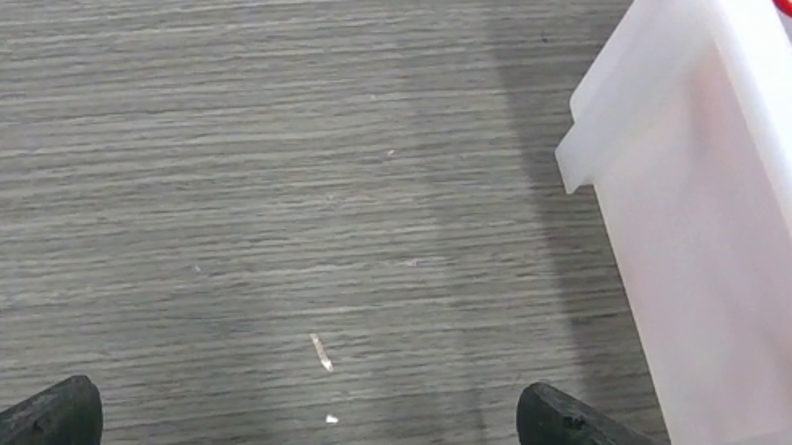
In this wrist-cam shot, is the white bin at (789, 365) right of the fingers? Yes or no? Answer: yes
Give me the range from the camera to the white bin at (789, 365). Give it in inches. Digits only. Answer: 5.1
